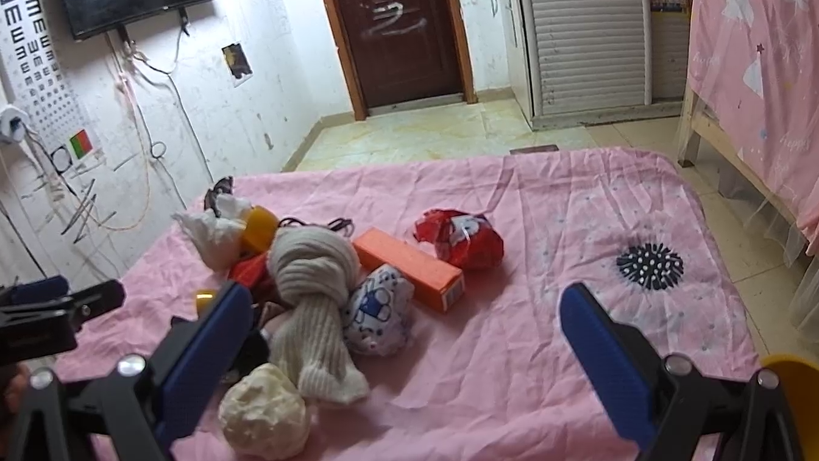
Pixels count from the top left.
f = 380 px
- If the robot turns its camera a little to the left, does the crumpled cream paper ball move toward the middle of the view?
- yes
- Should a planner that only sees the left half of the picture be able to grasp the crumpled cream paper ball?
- yes
